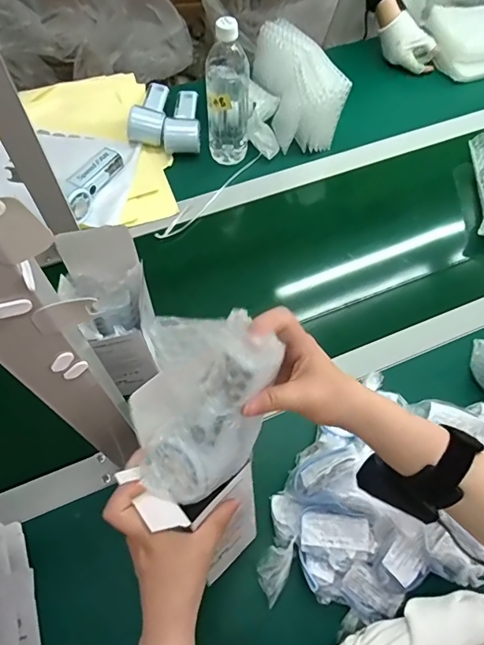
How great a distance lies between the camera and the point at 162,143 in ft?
2.546

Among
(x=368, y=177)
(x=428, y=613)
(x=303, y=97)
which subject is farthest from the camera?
(x=368, y=177)

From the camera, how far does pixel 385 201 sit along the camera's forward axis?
1032 mm

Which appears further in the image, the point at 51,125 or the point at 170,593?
the point at 51,125

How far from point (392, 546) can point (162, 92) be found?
0.815m

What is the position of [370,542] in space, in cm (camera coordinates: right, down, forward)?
(13.5, 22.9, 46.9)

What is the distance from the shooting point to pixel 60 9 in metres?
1.369

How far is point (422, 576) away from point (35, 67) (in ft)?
5.820

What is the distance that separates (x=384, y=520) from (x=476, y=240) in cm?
48.8

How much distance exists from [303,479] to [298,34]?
27.98 inches

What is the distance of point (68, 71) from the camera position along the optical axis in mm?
1556

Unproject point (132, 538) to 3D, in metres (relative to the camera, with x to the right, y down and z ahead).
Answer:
(-0.083, 0.163, 0.340)

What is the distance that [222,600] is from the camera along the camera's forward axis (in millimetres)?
455

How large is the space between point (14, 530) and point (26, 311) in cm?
38.9

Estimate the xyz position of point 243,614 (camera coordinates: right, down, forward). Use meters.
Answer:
(0.001, 0.295, 0.454)

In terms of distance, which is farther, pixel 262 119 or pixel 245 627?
pixel 262 119

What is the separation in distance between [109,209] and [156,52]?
951 millimetres

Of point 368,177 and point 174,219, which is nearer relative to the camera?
point 174,219

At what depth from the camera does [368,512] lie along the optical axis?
0.477 m

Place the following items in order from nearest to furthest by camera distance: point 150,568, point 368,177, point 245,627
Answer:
point 150,568, point 245,627, point 368,177

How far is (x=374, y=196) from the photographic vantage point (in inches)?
40.73

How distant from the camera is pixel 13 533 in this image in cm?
48.6

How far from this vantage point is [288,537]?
487mm
